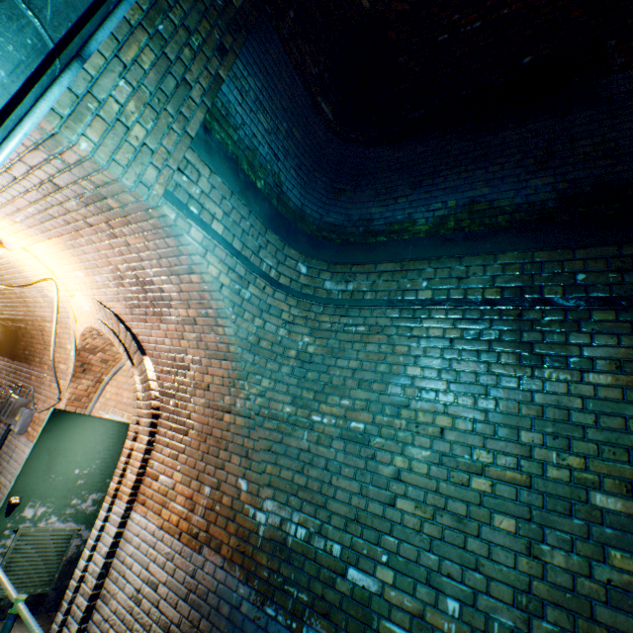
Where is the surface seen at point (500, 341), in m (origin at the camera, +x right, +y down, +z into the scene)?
(1.47, 0.20, 2.52)

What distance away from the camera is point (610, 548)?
5.84 ft

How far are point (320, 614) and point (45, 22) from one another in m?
3.75

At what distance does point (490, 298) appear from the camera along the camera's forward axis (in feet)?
8.81

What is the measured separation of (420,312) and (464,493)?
148 cm

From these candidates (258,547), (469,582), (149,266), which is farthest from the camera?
(149,266)

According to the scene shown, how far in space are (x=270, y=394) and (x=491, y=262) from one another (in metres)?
2.41

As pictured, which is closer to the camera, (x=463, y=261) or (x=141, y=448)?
(x=463, y=261)

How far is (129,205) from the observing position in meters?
2.30

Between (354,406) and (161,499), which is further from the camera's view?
(161,499)

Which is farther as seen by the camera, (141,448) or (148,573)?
(141,448)

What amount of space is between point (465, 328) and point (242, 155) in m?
2.62

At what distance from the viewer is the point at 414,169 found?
378 cm

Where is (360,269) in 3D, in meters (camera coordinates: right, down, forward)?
(0.49, -0.53, 3.54)

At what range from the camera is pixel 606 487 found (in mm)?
1889

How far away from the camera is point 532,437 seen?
2.16 meters

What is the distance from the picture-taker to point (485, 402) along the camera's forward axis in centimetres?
239

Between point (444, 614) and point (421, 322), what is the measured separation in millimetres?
2046

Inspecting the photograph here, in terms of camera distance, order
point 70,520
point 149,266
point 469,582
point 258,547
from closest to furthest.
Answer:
point 469,582, point 258,547, point 149,266, point 70,520

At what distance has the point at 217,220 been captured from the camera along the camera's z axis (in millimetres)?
2830

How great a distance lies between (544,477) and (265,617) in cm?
234

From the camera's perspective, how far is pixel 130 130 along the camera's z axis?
81.9 inches

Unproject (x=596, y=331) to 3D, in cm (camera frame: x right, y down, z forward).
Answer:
(198, 11, 224)
